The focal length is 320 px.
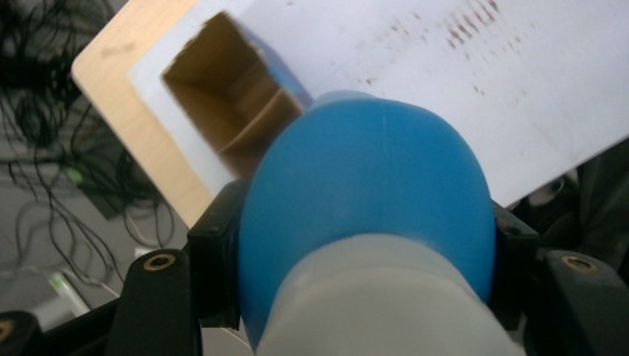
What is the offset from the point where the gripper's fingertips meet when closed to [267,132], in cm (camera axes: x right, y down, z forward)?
(-6.3, -5.9, 25.0)

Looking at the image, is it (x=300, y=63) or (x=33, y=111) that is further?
(x=33, y=111)

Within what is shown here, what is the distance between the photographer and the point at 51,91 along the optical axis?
1.289 metres

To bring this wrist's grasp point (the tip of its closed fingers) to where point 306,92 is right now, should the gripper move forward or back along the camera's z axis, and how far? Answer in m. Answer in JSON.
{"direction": "forward", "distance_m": 0.339}

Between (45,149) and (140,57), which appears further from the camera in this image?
(45,149)

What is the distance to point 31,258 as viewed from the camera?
149.5 cm

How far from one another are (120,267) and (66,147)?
22.11 inches

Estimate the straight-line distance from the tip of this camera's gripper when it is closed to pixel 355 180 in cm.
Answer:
4.5

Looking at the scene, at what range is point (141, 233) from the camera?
53.80 inches

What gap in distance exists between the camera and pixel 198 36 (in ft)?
1.055

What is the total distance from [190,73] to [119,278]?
1.411 metres

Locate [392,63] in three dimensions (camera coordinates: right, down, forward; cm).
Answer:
(10.7, -15.9, 44.3)

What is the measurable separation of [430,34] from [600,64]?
0.211 metres

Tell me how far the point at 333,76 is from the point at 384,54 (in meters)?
0.077

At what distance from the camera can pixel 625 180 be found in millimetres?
524

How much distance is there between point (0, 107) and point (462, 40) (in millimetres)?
1781

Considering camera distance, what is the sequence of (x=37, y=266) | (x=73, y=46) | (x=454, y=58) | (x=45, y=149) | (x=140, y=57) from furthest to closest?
1. (x=37, y=266)
2. (x=45, y=149)
3. (x=73, y=46)
4. (x=140, y=57)
5. (x=454, y=58)

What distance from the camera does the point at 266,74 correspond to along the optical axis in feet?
1.540

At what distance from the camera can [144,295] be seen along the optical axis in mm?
60

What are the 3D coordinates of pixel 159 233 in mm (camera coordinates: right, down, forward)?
(-655, 233, 1353)

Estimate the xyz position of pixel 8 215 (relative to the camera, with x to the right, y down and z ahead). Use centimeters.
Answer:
(-140.8, 17.2, 146.9)

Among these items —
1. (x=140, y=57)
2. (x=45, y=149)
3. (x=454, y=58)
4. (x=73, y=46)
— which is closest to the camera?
(x=454, y=58)

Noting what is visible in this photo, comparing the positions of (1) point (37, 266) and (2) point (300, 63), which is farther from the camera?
(1) point (37, 266)

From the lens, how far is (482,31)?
417 millimetres

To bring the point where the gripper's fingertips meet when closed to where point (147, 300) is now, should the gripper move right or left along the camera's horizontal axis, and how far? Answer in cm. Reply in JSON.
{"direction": "left", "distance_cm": 4.0}

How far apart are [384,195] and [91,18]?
1.537 metres

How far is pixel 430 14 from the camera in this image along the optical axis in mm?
424
